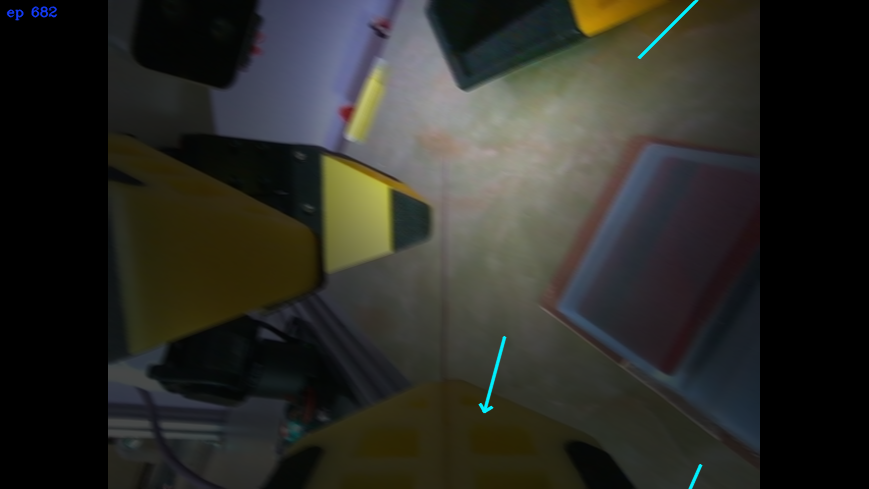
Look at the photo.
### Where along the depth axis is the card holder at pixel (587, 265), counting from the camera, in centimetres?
20.2

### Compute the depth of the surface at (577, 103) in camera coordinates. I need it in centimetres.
25.6

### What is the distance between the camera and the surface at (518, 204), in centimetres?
27.2

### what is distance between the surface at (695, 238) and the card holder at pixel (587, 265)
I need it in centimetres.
5.1

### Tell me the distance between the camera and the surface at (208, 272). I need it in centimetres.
8.0

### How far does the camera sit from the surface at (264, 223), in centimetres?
8.5

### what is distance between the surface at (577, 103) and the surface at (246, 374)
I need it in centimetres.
38.3

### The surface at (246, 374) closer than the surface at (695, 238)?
no

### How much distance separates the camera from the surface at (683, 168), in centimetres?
17.6

